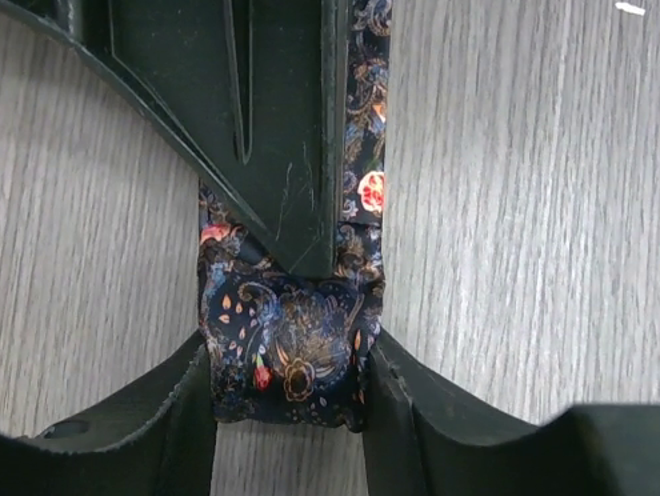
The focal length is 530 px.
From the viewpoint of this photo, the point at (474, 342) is 152 mm away.
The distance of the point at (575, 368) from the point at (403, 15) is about 118 mm.
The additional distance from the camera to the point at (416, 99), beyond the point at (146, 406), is 79 mm.
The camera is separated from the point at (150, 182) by 161 mm.
